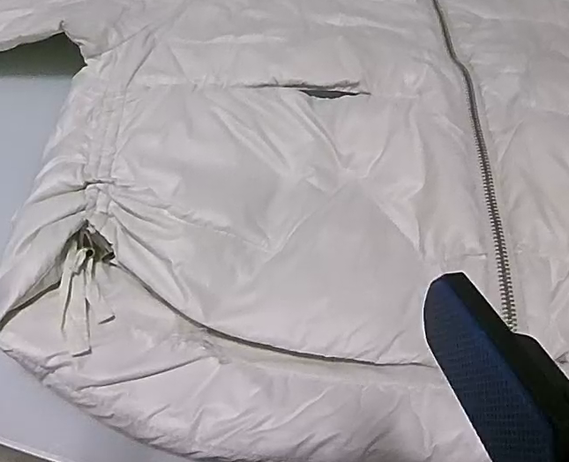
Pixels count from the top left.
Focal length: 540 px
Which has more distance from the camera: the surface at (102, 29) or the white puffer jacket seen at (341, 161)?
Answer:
the surface at (102, 29)
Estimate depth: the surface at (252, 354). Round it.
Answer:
28 centimetres or so.
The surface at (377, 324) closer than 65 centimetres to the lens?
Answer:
Yes
